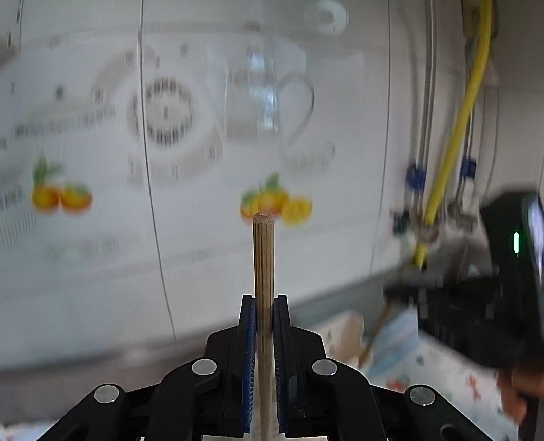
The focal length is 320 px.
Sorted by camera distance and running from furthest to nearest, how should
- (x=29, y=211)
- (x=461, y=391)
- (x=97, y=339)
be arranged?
(x=461, y=391), (x=97, y=339), (x=29, y=211)

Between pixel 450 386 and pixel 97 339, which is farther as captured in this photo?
pixel 450 386

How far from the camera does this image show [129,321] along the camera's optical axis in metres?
0.342

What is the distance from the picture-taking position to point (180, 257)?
1.139ft

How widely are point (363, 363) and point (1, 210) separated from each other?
0.443 meters

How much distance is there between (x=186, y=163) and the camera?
31.5cm

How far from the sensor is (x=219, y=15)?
273 mm

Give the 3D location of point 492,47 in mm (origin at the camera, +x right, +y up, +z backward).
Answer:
(473, 372, -479)

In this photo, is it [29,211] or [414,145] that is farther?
[414,145]

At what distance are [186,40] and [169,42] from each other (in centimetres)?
1.7

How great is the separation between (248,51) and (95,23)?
162mm

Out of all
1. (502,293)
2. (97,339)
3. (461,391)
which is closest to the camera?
(502,293)

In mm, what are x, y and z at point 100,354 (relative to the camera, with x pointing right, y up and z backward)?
(-216, -169, -333)

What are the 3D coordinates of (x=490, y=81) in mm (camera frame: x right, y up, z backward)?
(426, 273, -465)

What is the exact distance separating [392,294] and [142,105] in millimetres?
294

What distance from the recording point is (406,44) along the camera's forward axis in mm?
394

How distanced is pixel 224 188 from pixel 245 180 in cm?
2.6

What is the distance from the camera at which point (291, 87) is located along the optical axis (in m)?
0.340

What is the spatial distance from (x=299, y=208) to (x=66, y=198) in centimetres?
27.4

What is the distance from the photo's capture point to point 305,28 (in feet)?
1.050

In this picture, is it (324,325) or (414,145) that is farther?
(414,145)

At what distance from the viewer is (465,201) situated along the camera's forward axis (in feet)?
1.989

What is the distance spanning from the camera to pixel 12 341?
0.886 feet
